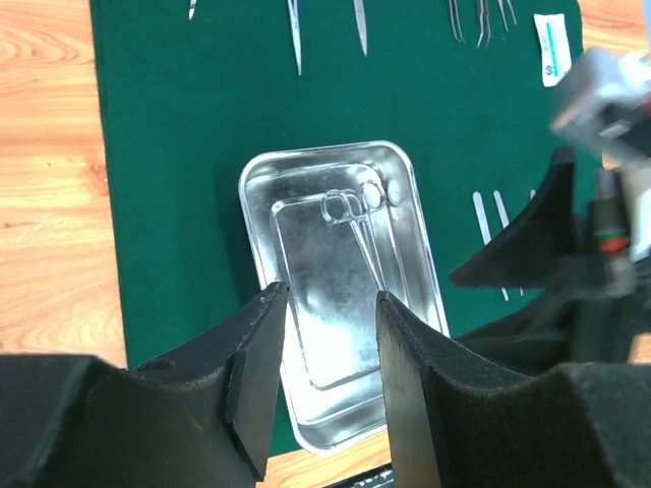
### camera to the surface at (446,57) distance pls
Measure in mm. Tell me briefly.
It's 445mm away.

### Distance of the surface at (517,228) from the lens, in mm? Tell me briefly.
Looks like 248mm.

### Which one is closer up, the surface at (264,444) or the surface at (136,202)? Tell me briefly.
The surface at (264,444) is in front.

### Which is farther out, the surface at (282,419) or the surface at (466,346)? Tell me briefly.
The surface at (282,419) is further.

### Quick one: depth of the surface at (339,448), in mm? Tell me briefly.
Roughly 308mm.

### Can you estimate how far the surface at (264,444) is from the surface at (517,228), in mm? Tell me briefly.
roughly 206mm

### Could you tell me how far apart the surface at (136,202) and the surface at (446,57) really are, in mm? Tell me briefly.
The distance is about 361mm.

